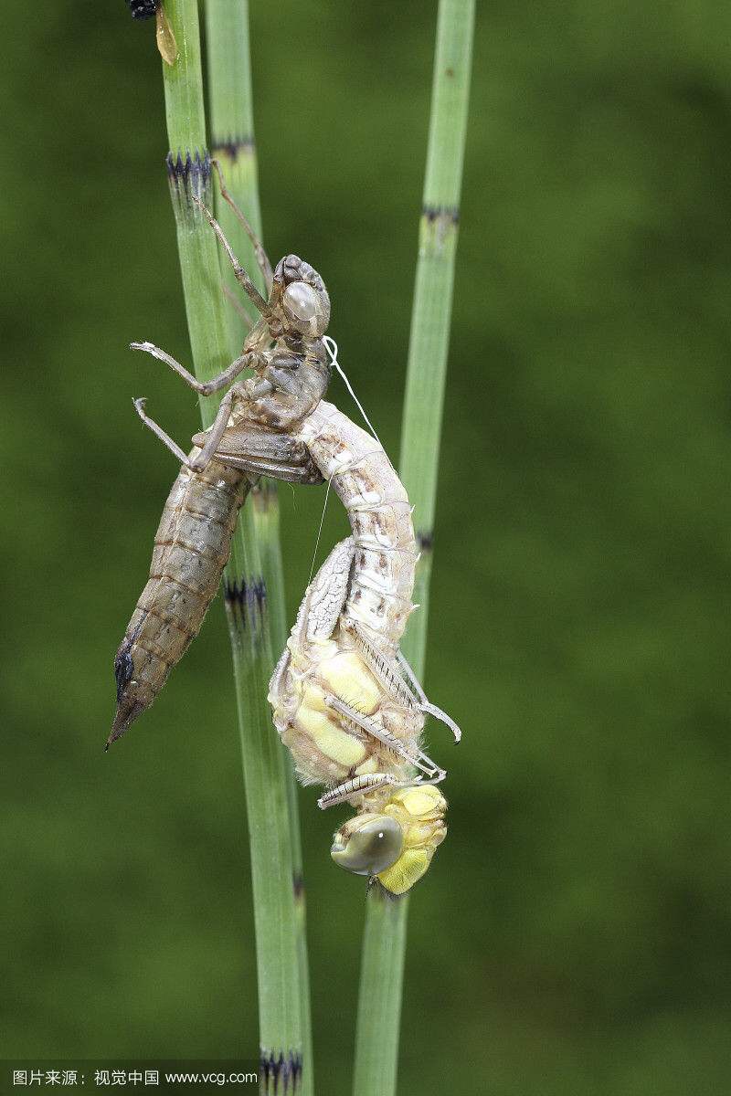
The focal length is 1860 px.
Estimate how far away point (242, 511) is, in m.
0.119
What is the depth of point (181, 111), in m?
0.107
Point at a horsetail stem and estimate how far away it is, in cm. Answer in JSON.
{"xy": [267, 499], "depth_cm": 12.2}
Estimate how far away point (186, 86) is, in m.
0.107
